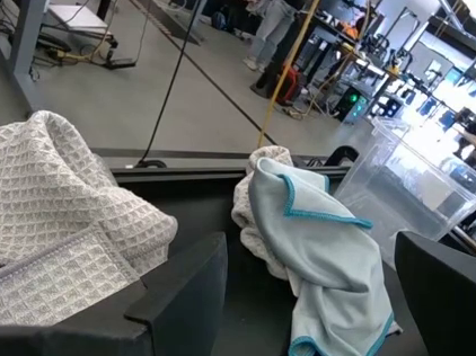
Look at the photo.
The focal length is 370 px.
Determine the left-right offset of the white waffle towel at x=15, y=210 from the fingertips. (in cm) Reply in plain English. Answer: It's 17.0 cm left.
